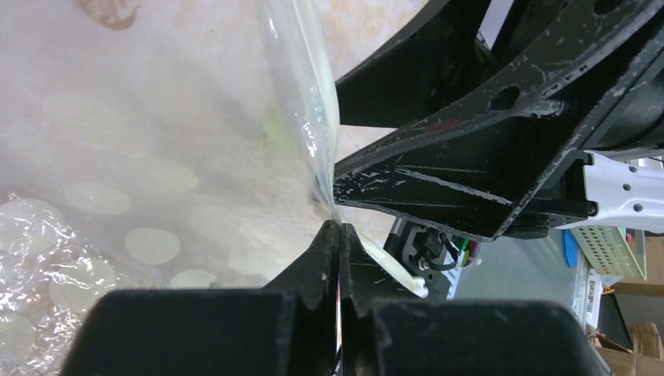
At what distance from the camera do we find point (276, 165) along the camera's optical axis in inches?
11.06

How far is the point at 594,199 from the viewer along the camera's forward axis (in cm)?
28.8

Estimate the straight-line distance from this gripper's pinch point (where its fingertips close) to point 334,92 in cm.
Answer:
7.1

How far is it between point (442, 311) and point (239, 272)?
0.24 meters

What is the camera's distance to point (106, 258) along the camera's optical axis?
0.20m

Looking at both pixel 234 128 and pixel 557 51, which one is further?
pixel 234 128

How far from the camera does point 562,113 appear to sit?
10.5cm

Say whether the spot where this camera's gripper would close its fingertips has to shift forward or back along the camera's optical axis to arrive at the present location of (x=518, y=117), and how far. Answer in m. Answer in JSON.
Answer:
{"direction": "back", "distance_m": 0.034}

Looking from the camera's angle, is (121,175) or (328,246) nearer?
(328,246)

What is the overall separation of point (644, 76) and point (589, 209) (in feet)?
0.79

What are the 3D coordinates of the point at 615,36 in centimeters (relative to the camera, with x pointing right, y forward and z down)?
(6.9, 8.3, -3.8)

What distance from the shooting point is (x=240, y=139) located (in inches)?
10.35

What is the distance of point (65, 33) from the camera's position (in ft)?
0.65

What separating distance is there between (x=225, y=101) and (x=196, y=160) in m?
0.05

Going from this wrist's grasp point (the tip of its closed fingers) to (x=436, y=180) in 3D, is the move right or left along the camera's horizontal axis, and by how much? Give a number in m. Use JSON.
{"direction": "right", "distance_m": 0.038}

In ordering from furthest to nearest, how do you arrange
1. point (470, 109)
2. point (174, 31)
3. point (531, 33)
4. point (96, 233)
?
point (174, 31) > point (96, 233) > point (531, 33) > point (470, 109)

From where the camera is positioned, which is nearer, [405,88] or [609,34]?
[609,34]

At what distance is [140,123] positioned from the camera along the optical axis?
0.717 ft

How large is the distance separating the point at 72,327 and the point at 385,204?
0.19 m

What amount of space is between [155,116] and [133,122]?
0.047 ft

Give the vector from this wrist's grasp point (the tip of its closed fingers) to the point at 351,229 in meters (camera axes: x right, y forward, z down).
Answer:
(0.006, -0.018, -0.003)

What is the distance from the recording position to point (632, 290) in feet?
10.95

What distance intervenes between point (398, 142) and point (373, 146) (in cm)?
1.0

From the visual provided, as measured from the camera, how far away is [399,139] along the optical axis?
4.79 inches

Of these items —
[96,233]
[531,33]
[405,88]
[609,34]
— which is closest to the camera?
[609,34]

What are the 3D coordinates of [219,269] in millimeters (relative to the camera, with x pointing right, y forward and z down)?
(-84, 241, 58)

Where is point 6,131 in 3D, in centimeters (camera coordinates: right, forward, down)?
(-17.5, 17.8, -3.0)
